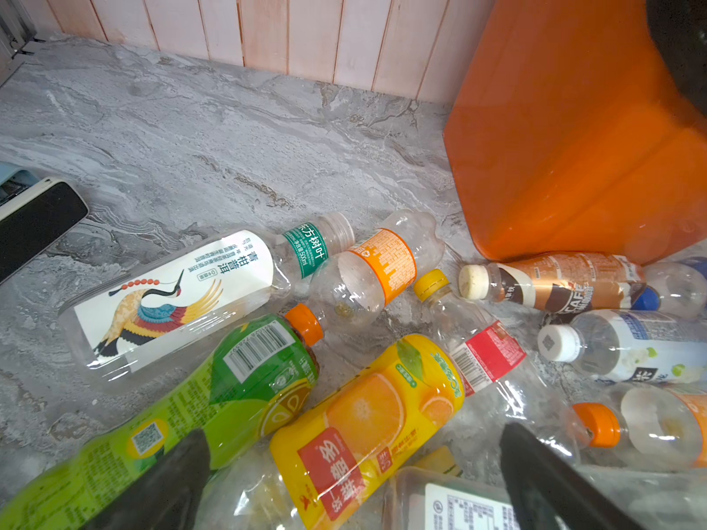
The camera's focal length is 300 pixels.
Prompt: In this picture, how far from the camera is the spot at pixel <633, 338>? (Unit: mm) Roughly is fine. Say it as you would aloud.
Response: two hundred forty-three millimetres

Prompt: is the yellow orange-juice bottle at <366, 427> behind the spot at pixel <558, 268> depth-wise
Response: no

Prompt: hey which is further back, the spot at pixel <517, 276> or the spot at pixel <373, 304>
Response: the spot at pixel <517, 276>

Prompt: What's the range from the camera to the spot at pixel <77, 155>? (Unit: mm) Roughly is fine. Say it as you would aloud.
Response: three hundred seven millimetres

